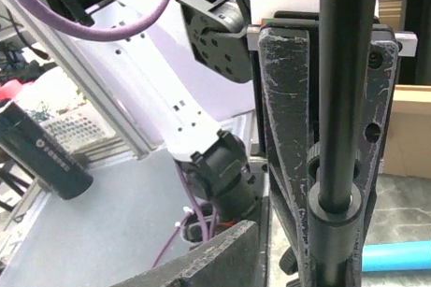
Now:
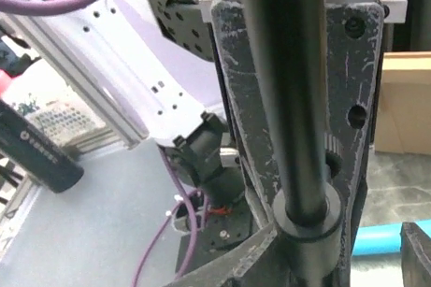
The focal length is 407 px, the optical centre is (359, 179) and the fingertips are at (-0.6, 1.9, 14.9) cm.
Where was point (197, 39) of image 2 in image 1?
[229, 63]
